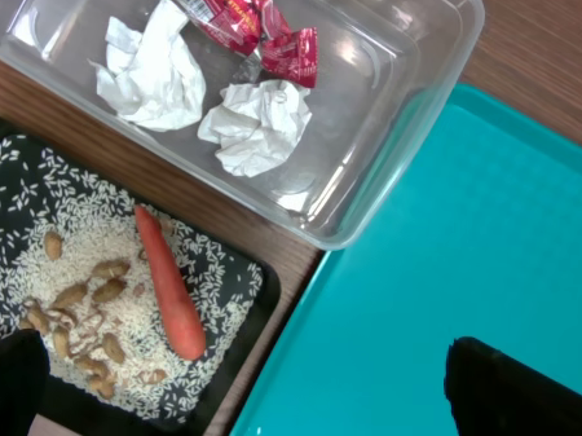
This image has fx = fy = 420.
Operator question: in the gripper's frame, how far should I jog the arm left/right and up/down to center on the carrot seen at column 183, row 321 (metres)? Move 0.051 m left and 0.154 m down.
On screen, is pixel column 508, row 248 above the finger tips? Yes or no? Yes.
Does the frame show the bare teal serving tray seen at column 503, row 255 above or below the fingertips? In the frame, the bare teal serving tray seen at column 503, row 255 is above the fingertips.
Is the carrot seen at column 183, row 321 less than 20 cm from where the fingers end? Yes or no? No
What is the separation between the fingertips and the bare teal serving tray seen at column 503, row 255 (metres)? I estimate 0.354 m.
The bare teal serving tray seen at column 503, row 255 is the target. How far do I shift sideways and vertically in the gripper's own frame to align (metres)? It's 0.225 m right and 0.130 m down.
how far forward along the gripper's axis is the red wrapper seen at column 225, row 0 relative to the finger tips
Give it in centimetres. 28.2 cm forward.
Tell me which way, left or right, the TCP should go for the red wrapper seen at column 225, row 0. Left!
